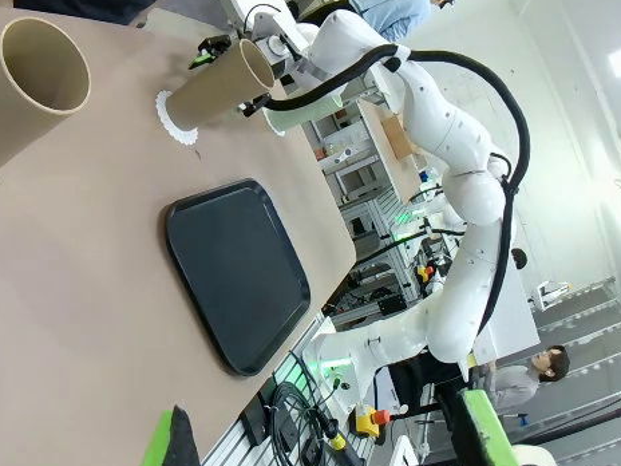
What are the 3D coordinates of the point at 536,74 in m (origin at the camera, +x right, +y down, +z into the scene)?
(2.330, -1.662, 4.474)

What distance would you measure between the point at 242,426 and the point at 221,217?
0.389 metres

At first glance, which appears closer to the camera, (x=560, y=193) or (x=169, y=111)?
(x=169, y=111)

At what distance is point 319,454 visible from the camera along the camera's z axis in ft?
3.266

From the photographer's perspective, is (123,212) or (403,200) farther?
(403,200)

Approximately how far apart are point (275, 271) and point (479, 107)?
4.316m

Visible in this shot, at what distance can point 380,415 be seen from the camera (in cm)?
123.0

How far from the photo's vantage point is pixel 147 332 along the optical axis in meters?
0.515

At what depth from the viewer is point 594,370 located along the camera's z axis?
153.13 inches

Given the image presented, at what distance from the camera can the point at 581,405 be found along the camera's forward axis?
3588 mm

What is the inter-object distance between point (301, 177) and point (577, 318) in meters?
4.833

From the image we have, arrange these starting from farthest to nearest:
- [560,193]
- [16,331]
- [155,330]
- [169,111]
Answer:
[560,193] > [169,111] > [155,330] > [16,331]

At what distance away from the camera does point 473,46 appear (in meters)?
4.531

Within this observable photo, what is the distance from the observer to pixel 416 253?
270.3 centimetres

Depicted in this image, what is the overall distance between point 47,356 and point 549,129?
16.767 feet

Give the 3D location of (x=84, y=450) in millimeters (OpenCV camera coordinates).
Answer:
(-206, 197, 379)

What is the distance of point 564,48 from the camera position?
4.036m

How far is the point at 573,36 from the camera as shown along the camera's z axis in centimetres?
373.5

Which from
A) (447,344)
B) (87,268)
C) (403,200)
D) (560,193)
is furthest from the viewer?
(560,193)

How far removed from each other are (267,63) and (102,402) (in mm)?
537

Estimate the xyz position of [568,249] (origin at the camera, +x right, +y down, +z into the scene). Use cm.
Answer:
(279.5, 14.6, 475.2)

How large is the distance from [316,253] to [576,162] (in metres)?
4.520

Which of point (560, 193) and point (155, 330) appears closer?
point (155, 330)
